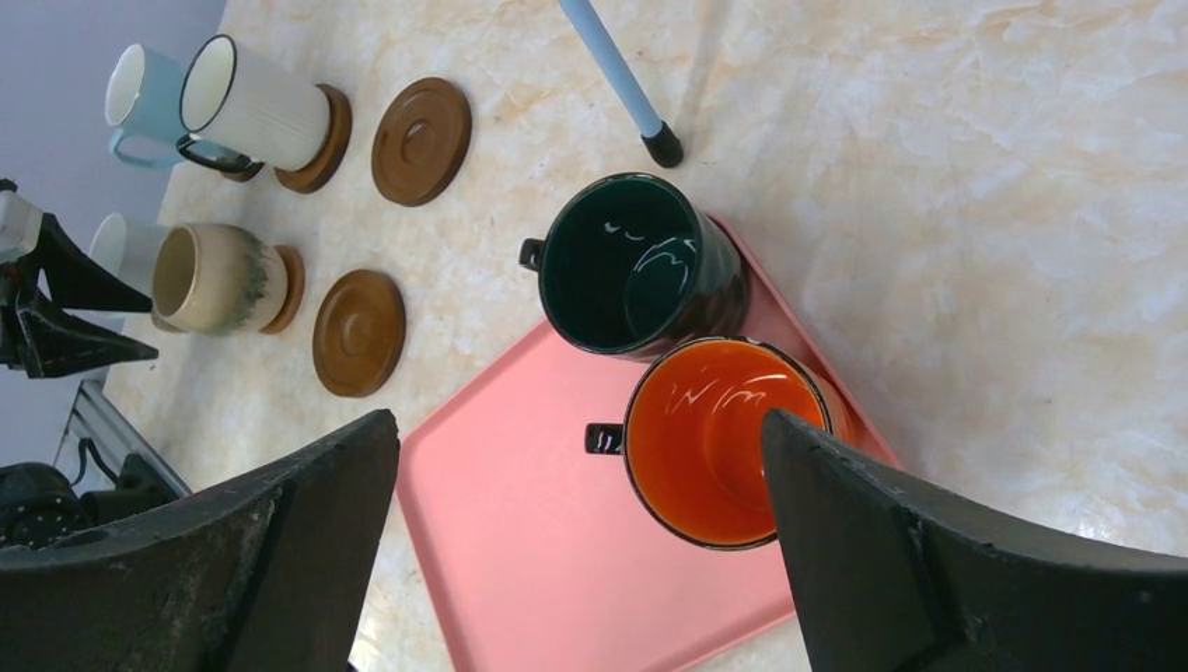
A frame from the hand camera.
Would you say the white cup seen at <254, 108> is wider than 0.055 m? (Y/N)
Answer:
Y
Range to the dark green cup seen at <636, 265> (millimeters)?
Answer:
roughly 362 mm
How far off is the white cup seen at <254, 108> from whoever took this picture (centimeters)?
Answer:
roughly 51 cm
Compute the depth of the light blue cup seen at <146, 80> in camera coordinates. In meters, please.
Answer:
roughly 0.56 m
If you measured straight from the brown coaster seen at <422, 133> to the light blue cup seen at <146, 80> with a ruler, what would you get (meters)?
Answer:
roughly 0.29 m
